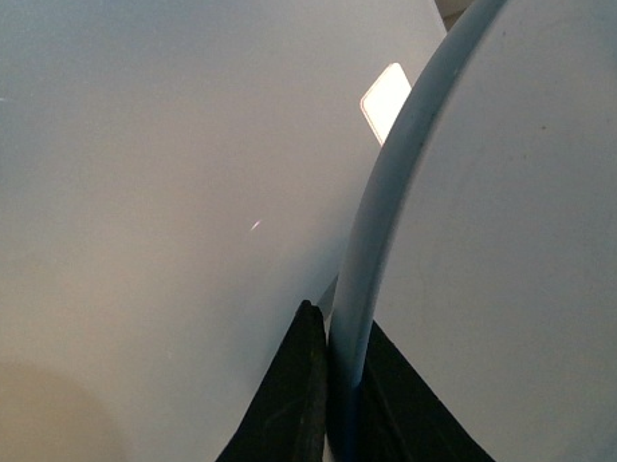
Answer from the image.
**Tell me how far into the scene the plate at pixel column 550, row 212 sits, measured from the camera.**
14.4cm or so.

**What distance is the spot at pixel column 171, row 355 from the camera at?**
Estimated at 40.5cm.

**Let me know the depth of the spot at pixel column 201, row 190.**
I'd say 41.2cm.

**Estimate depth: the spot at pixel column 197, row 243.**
41.2cm, roughly.

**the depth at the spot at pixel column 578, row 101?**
14.1cm, roughly.

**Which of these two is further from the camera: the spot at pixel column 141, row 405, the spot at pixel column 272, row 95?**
Farther: the spot at pixel column 272, row 95

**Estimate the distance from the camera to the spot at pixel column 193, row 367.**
Looks like 41.8cm.

